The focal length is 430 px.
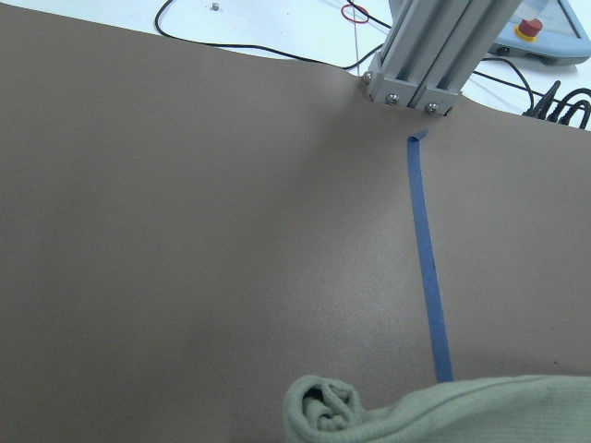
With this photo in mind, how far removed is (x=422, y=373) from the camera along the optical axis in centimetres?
22.7

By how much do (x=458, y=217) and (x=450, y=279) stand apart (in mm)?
51

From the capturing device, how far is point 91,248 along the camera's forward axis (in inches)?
8.75

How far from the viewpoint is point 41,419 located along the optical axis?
17.8cm

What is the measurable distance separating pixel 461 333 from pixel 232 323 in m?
0.130

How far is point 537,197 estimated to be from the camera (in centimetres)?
32.3

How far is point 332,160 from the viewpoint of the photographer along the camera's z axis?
29.5cm

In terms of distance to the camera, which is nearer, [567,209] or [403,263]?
[403,263]

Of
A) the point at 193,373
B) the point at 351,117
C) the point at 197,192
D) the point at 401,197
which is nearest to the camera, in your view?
the point at 193,373

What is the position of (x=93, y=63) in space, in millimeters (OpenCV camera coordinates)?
(-138, -110, 293)

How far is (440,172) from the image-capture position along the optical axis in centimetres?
31.3

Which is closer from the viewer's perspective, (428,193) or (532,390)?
(532,390)

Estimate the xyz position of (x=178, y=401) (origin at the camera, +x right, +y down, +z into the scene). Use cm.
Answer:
(-5.3, 8.0, 19.3)

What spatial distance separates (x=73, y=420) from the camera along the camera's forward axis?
18.0 centimetres

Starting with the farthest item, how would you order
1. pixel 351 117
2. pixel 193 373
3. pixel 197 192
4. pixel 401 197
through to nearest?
pixel 351 117, pixel 401 197, pixel 197 192, pixel 193 373

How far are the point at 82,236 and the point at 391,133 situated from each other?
22.0 cm

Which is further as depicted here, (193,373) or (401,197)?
(401,197)

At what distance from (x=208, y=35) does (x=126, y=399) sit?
0.422m

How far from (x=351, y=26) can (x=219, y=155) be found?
39.0cm

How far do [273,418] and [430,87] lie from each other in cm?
25.1

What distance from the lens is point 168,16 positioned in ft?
1.620

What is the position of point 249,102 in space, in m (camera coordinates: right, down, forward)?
(-0.033, -0.086, 0.306)

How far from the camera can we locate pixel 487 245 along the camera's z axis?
28.5 cm
